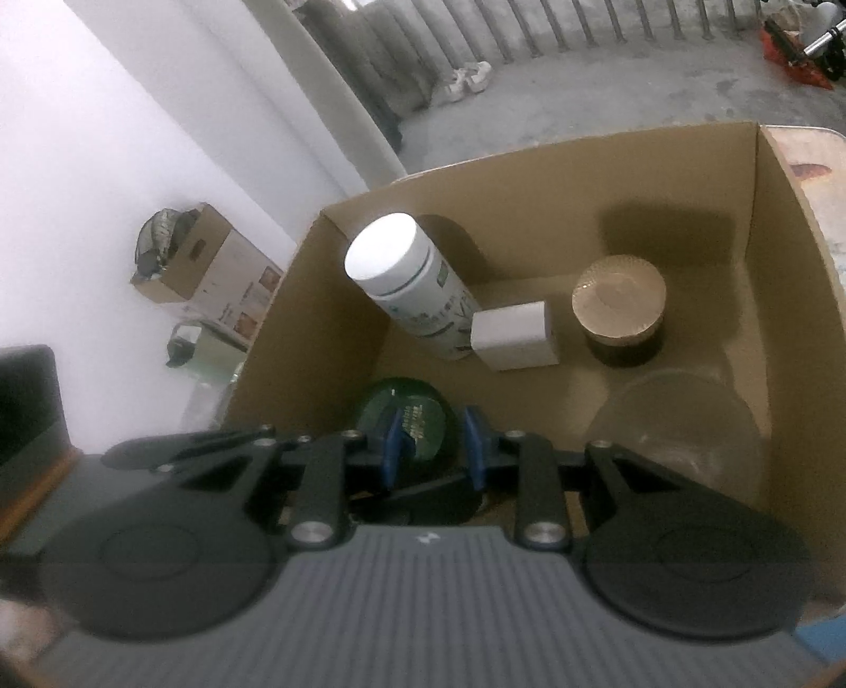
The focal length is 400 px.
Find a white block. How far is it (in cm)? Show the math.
Position in the image: (509, 337)
Edge pixels: (471, 345), (552, 332)
Apparent size = sqrt((552 - 471)^2 + (345 - 332)^2) = 82 px
Physical size ≈ 5.3 cm
Depth = focal length * physical size / apparent size = 400 * 5.3 / 82 = 25.9 cm
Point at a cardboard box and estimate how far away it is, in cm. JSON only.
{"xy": [706, 201], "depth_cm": 19.4}
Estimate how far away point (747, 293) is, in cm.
20.6
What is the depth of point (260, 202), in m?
1.043
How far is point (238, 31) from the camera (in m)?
0.739
